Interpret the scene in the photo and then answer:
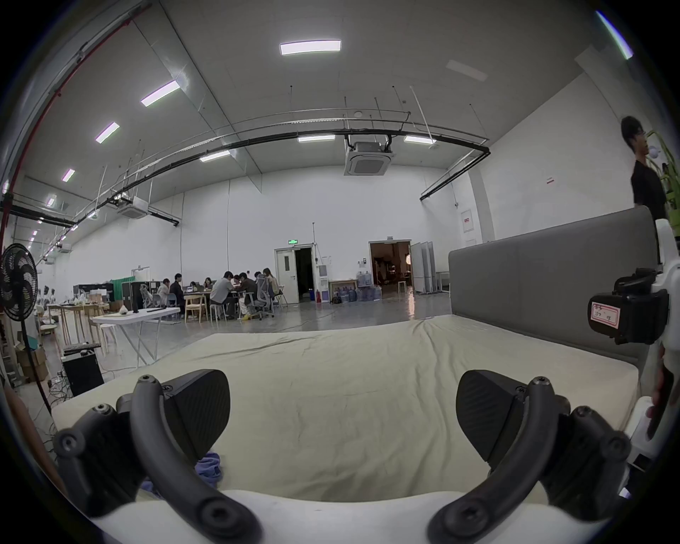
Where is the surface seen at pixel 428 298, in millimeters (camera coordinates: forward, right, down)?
(5691, 2664, 777)

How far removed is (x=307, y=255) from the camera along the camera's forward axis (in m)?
7.590

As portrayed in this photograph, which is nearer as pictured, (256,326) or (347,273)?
(256,326)

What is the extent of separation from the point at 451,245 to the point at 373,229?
345.4 cm

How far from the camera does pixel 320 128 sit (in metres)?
4.899

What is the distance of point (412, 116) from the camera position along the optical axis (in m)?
4.371

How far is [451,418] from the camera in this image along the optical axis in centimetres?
37.1

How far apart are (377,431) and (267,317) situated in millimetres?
4865

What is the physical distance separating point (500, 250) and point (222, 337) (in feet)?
6.204

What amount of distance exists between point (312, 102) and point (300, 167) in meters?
3.460

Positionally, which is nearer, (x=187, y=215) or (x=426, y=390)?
(x=426, y=390)

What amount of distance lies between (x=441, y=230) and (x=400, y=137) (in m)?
4.008

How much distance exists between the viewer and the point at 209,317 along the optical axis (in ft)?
14.991

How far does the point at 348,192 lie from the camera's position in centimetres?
738.1

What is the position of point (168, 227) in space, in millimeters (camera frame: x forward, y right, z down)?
(6797, -7803, -2060)

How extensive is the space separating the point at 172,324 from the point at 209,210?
5171 mm

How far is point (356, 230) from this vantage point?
7.361 m

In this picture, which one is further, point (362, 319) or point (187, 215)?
point (187, 215)

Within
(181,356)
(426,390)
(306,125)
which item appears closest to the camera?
(426,390)

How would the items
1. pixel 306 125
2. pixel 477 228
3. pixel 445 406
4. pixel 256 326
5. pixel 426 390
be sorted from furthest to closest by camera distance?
pixel 477 228
pixel 306 125
pixel 256 326
pixel 426 390
pixel 445 406

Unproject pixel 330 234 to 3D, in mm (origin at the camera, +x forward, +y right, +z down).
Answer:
(7300, -361, -1383)

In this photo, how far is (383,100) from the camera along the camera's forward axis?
3.887 m

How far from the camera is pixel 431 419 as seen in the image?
389mm
